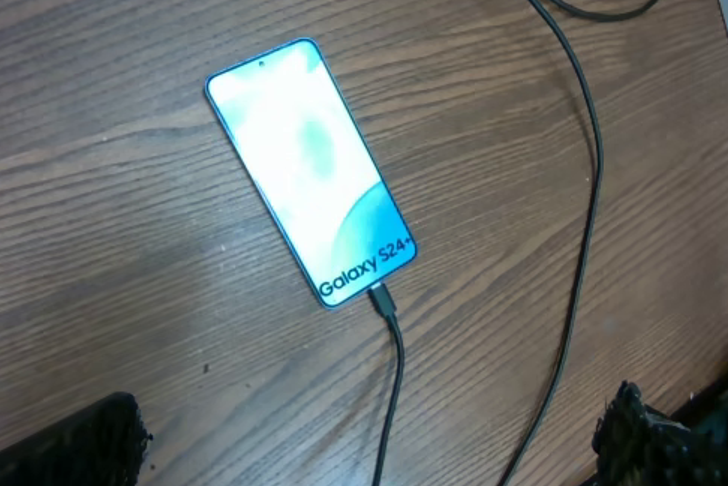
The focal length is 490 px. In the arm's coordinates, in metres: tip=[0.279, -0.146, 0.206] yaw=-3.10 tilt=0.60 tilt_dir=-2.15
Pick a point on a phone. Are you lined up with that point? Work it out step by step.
Phone: pixel (274, 96)
Where the gripper would land, going straight down: (248, 308)
Gap right in the picture ≈ 0.012 m
Gap up in the picture ≈ 0.129 m
Picture right, in the arm's axes = (cos(yaw), sin(yaw)) = (cos(-3.10), sin(-3.10)) = (-0.999, -0.042)
Picture up, in the arm's axes = (-sin(yaw), cos(yaw)) = (0.042, -0.999)
Move = gap right × picture right + gap up × picture up = 0.012 × (-0.999, -0.042) + 0.129 × (0.042, -0.999) = (-0.007, -0.129) m
Target = tip + move = (0.279, -0.146) + (-0.007, -0.129) = (0.272, -0.275) m
Length of the move = √((-0.007)² + (-0.129)²) = 0.129 m
Lined up (within 0.02 m)? 0.129 ≥ 0.02, so no
